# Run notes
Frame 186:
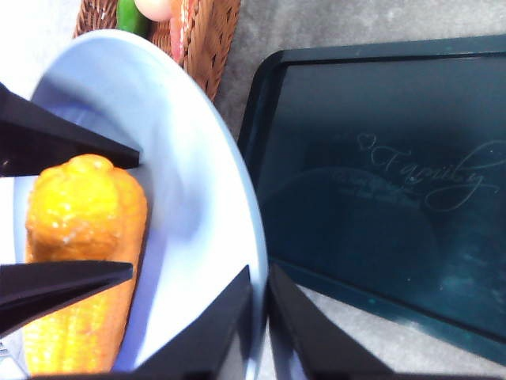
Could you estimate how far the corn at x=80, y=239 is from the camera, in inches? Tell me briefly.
Looks like 5.7 inches.

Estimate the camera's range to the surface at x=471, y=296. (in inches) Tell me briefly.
It's roughly 7.0 inches from the lens.

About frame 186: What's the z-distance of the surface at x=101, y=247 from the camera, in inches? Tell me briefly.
Close to 6.0 inches.

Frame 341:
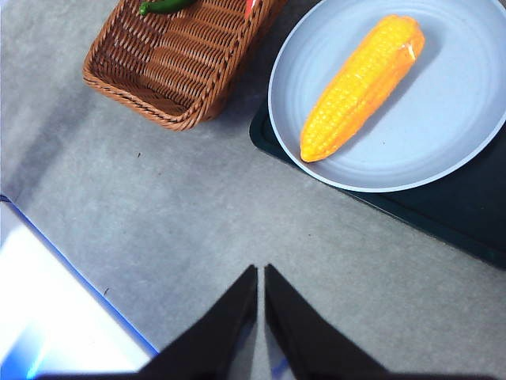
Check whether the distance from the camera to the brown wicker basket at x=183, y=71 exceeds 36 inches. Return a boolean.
false

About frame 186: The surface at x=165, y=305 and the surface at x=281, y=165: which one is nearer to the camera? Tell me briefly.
The surface at x=165, y=305 is nearer.

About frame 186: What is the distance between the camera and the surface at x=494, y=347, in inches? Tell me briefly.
It's about 6.5 inches away.

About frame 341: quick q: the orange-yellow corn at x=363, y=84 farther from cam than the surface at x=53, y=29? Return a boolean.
false

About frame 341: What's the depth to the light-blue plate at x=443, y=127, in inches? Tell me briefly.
About 11.3 inches from the camera.

